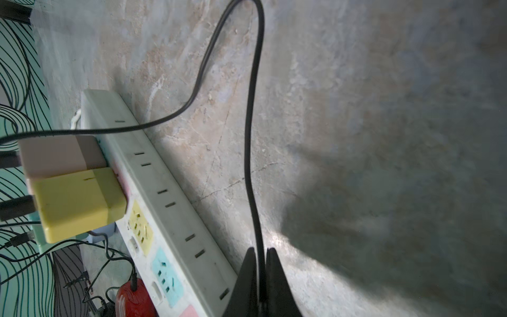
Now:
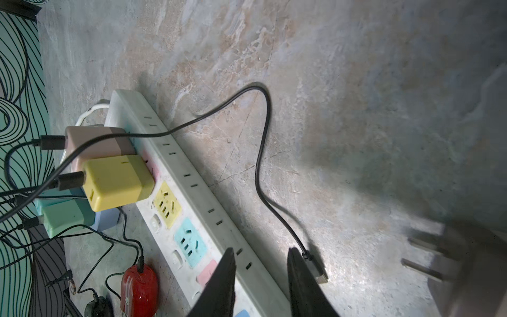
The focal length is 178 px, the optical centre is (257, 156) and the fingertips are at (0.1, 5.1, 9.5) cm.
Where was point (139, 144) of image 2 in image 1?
[109, 154]
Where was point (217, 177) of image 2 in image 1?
[199, 193]
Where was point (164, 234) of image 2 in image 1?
[142, 261]
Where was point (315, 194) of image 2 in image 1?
[322, 226]
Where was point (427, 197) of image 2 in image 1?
out of view
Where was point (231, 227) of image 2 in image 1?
[217, 258]
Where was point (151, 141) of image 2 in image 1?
[120, 151]
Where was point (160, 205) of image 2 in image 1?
[135, 228]
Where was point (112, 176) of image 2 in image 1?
[68, 199]
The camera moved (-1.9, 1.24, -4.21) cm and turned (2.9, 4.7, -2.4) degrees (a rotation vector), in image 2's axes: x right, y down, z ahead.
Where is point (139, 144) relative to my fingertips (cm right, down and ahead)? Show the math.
Same point in image 1: (109, 154)
Lens distortion: small
Without the rotation = (109, 154) rotated by (-2.9, -4.7, 2.4) degrees = (83, 156)
Shift in x = 83 - 139 = -56 px
Pixels from centre = 83 - 257 = -174 px
Depth = (focal length · move right - pixels from centre · move ahead) / shift = (178 · (-1.9) - (-174) · (-4.21)) / (-56) = (-338.2 - 732.54) / (-56) = -1070.74 / (-56) = 19.1 cm
Right of the camera ≈ -12.8 cm
Down from the camera ≈ -1.2 cm
From the fingertips = (right, down, depth) - fingertips = (-12.8, -1.2, 19.1) - (0.1, 5.1, 9.5) = (-12.9, -6.3, 9.6) cm
If I closed now, would that point be between the fingertips? no
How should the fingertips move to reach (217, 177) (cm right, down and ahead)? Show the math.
Same point in image 1: (199, 193)
Lens distortion: small
Without the rotation = (199, 193) rotated by (-2.9, -4.7, 2.4) degrees = (180, 201)
Shift in x = 180 - 217 = -37 px
Pixels from centre = 180 - 257 = -77 px
Depth = (focal length · move right - pixels from centre · move ahead) / shift = (178 · (-1.9) - (-77) · (-4.21)) / (-37) = (-338.2 - 324.17) / (-37) = -662.37 / (-37) = 17.9 cm
Right of the camera = (x - centre x) · depth / focal length = (217 - 257) · 17.9 / 178 = -4.0 cm
Down from the camera = (y - centre y) · depth / focal length = (177 - 156) · 17.9 / 178 = 2.1 cm
From the fingertips = (right, down, depth) - fingertips = (-4.0, 2.1, 17.9) - (0.1, 5.1, 9.5) = (-4.1, -3.0, 8.4) cm
If I closed now, would that point be between the fingertips? no
